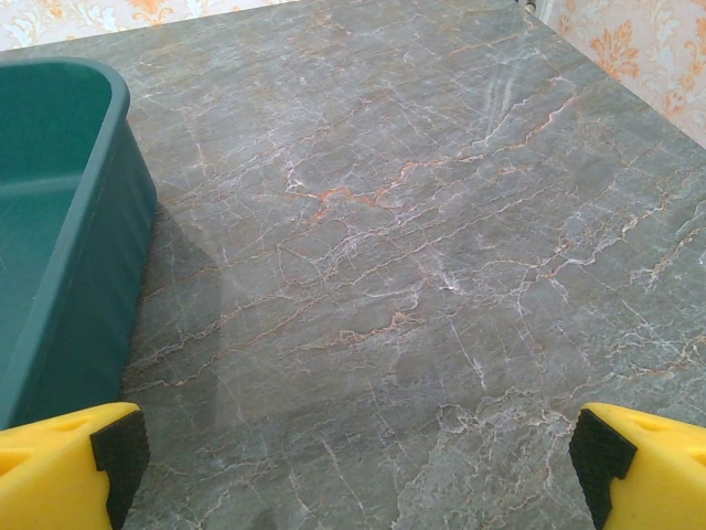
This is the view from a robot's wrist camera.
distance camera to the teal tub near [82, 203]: 0.13 m
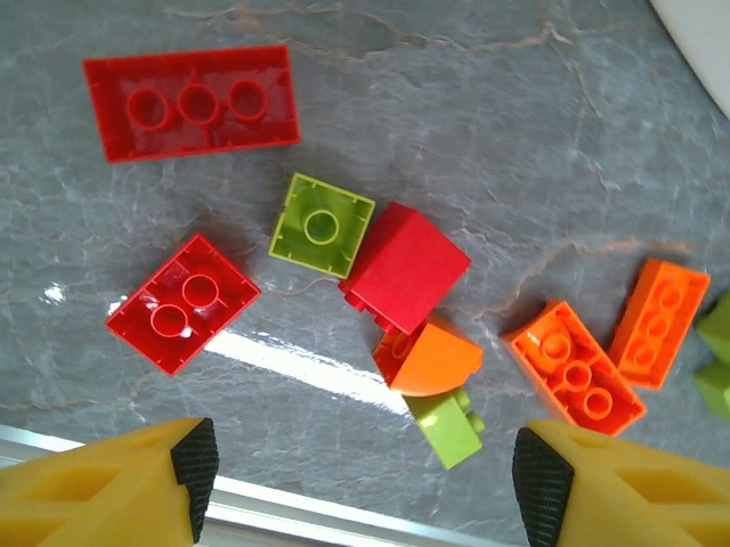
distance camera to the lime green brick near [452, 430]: 0.19 m
